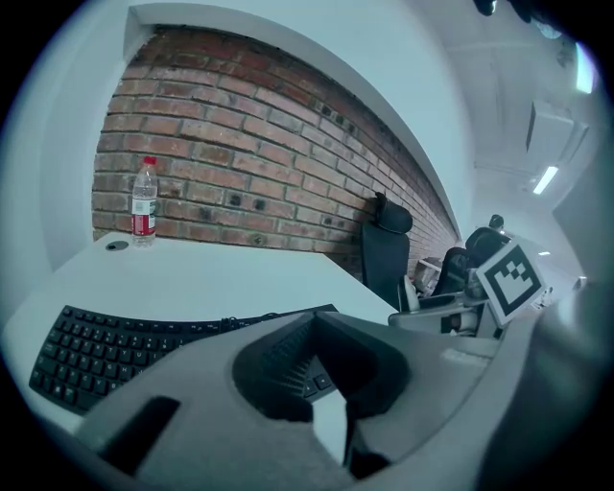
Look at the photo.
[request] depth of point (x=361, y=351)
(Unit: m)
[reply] 0.063
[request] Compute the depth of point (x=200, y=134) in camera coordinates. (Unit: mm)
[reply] 290
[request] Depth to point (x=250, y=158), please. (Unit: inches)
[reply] 15.2
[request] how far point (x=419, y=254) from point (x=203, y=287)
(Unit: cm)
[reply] 176.9
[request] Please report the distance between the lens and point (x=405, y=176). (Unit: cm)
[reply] 77.7
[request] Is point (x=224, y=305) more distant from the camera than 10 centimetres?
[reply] Yes.
